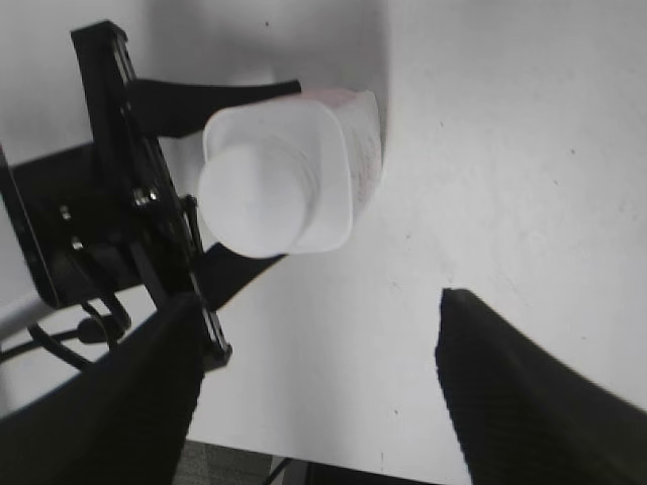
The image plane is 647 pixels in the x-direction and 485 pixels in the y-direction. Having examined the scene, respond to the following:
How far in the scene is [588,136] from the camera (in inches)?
9.16

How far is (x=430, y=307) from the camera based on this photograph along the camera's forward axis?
0.945ft

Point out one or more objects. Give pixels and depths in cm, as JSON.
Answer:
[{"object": "cap", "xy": [254, 202], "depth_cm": 15.8}]

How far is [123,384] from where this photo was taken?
3.15 inches

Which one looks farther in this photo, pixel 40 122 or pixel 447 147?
pixel 40 122

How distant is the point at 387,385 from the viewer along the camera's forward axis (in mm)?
316

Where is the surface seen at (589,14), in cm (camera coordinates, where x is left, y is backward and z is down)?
(-11.4, -21.6, -9.0)

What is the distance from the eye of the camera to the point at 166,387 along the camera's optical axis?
0.097 meters

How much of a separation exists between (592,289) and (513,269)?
3.9 cm

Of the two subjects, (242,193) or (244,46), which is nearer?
(242,193)

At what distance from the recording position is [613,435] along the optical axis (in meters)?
0.064

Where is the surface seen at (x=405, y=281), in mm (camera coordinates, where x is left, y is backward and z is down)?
(-46, -287, 33)

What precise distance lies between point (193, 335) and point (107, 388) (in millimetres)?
34

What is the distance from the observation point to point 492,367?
8.8 centimetres

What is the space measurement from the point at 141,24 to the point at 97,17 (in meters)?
0.029

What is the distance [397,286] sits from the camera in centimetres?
29.0

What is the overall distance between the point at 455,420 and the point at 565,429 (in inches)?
1.84
